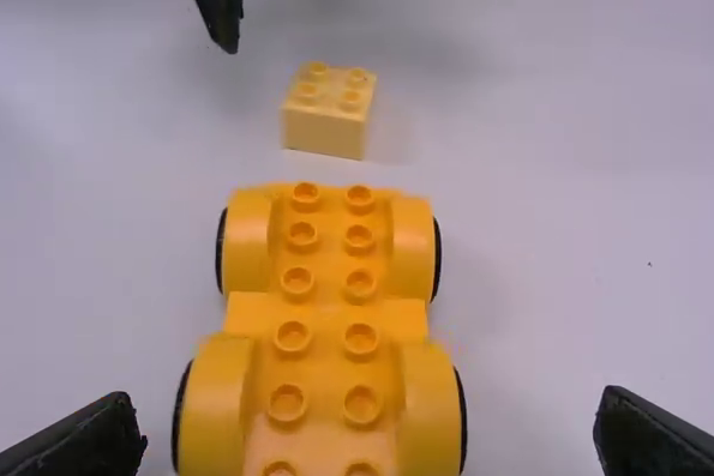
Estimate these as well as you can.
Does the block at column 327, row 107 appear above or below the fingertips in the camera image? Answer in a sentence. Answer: In the camera image, the block at column 327, row 107 is above the fingertips.
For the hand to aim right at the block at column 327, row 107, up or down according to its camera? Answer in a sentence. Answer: Seen from the hand camera, aiming at the block at column 327, row 107 calls for a shift up.
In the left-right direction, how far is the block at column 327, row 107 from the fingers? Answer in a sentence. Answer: To line the gripper up with the block at column 327, row 107, it needs to move 15 millimetres left.
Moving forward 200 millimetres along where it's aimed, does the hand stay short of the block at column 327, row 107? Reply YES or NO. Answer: NO.
